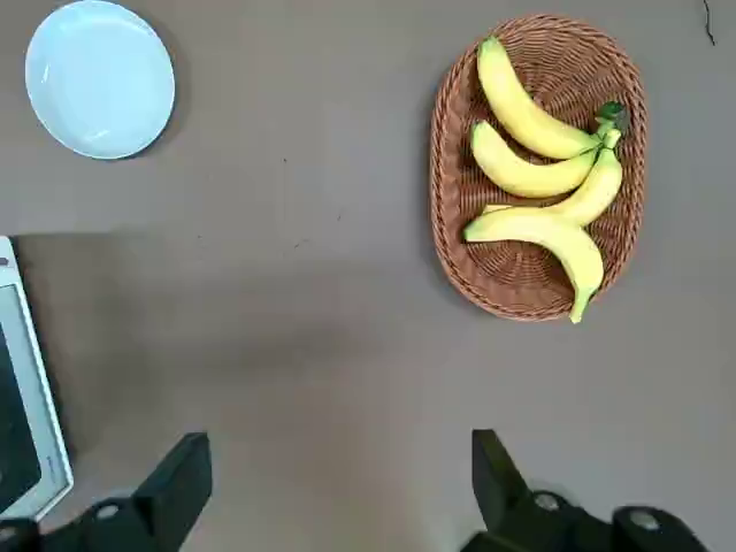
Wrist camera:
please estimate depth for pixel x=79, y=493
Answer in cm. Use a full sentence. Relative to the camera, pixel x=79, y=493 sits at a depth of 66 centimeters.
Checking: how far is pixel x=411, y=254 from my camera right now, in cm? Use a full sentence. From the viewpoint of this photo, pixel x=411, y=254 is 60 centimeters away.
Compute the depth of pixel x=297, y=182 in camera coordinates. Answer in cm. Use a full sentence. The depth at pixel x=297, y=182 is 58 centimeters.
